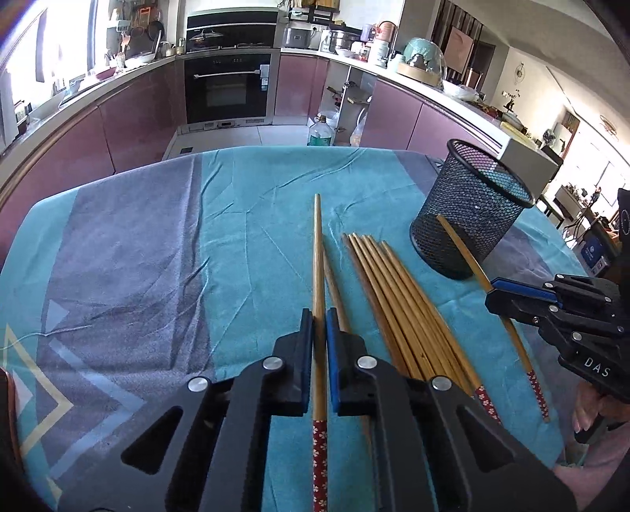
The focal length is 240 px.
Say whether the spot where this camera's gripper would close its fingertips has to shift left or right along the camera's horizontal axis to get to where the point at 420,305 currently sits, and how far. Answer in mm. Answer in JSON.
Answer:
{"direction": "right", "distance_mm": 69}

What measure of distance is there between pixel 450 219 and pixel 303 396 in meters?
0.150

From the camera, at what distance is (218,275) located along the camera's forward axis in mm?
154

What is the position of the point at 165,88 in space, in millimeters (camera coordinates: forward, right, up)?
(1264, -1181, 1282)

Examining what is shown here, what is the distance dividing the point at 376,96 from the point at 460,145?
3.851ft

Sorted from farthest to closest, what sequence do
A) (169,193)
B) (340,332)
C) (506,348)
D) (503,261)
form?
(503,261) > (169,193) > (506,348) > (340,332)

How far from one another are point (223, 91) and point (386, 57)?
1350mm

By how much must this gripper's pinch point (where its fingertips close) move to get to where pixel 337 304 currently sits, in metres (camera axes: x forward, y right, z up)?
(0.017, 0.012, 0.004)

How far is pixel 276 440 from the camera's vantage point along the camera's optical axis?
0.313 feet

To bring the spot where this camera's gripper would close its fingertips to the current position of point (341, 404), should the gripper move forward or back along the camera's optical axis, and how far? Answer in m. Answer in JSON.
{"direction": "back", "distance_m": 0.065}

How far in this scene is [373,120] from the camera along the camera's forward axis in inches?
44.39

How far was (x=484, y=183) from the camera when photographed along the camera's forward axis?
0.122 meters

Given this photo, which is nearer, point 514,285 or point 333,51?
point 514,285

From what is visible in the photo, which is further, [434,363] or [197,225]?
[197,225]

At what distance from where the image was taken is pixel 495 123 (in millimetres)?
549

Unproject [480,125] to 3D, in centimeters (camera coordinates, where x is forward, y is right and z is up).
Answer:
(53.8, 49.4, 39.2)

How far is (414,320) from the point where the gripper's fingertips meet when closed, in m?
0.062

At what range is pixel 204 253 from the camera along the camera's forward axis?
0.163 m

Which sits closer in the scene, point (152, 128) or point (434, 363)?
point (434, 363)

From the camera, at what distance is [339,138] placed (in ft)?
5.308

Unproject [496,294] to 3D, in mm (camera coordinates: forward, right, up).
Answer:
(114, 105, -24)

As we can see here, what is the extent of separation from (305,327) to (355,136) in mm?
1595

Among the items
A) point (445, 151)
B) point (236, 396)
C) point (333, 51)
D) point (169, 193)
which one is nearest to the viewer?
point (236, 396)

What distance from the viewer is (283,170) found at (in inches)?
9.46

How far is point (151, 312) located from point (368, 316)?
0.460 ft

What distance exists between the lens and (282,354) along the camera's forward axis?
0.088 meters

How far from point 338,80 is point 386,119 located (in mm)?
767
